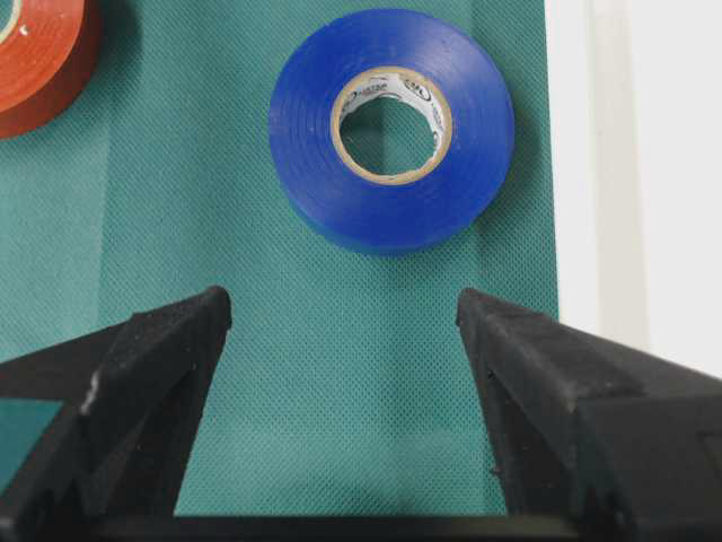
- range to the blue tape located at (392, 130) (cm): 24
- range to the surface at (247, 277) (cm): 23
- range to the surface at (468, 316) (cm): 15
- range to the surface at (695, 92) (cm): 24
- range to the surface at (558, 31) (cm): 20
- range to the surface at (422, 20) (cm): 22
